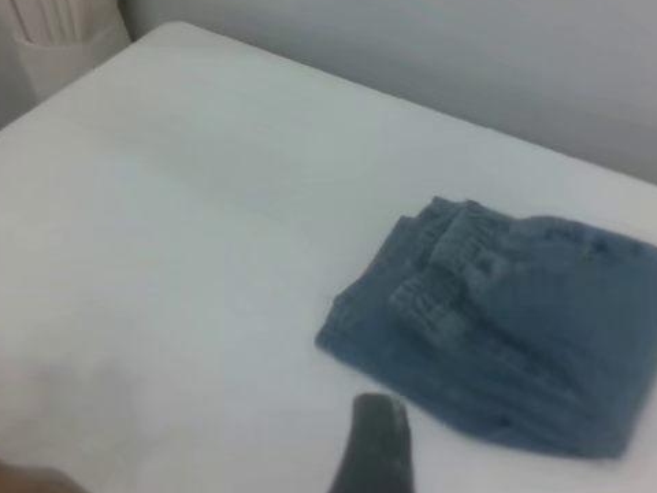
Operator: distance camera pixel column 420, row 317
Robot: That's 70.7 cm.
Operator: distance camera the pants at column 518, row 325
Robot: That's 68.4 cm.
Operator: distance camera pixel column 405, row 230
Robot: That's 81.4 cm.
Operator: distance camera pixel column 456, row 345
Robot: That's 69.4 cm.
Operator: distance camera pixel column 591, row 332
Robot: That's 67.6 cm.
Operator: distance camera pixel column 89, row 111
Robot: That's 98.8 cm.
